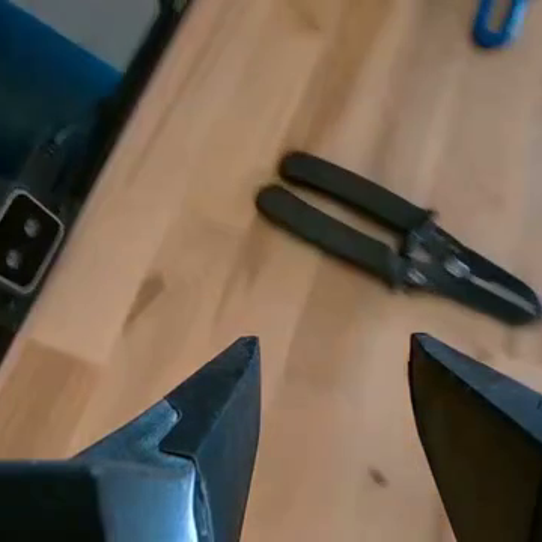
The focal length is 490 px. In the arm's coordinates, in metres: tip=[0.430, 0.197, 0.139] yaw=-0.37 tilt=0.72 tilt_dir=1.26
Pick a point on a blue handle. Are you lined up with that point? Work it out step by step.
Blue handle: at (491, 38)
Spot straight below the gripper: (327, 410)
Error right in the image ≈ 0.109 m
Error up in the image ≈ 0.230 m
Image right, in the arm's axes = (cos(yaw), sin(yaw)) = (cos(-0.37), sin(-0.37)) = (0.932, -0.362)
Image up, in the arm's axes = (-sin(yaw), cos(yaw)) = (0.362, 0.932)
Move = error right · image right + error up · image up = 0.109 · (0.932, -0.362) + 0.230 · (0.362, 0.932) = (0.185, 0.175) m
Goal = tip + move = (0.430, 0.197) + (0.185, 0.175) = (0.615, 0.372) m
Distance to move = √(0.185² + 0.175²) = 0.255 m
Lined up (within 0.02 m)? 0.255 ≥ 0.02, so no
